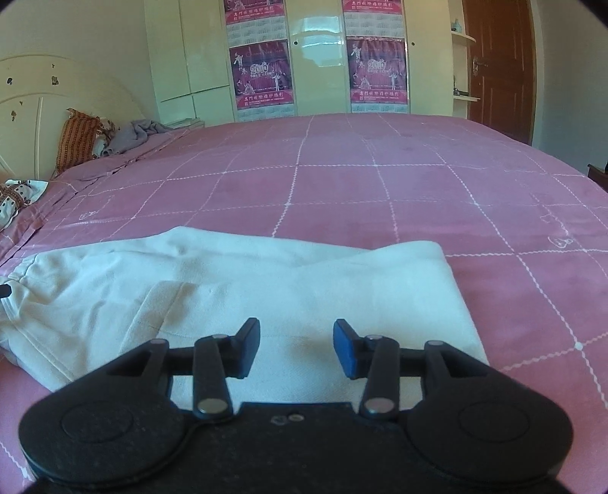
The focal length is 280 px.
<question>Distance of pixel (106, 252) from the lens? [centimetres] Round it. Digits only.</question>
<answer>35</answer>
<question>At what distance from the camera does pixel (104, 59) appear? [centimetres] Round it. Digits only.</question>
<answer>103</answer>
<question>Distance, pixel (372, 70) to pixel (450, 226)? [centimetres] Round it. Digits only.</question>
<answer>172</answer>
<question>Pick the nearer of pixel (318, 216) and pixel (450, 226).</question>
<answer>pixel (450, 226)</answer>
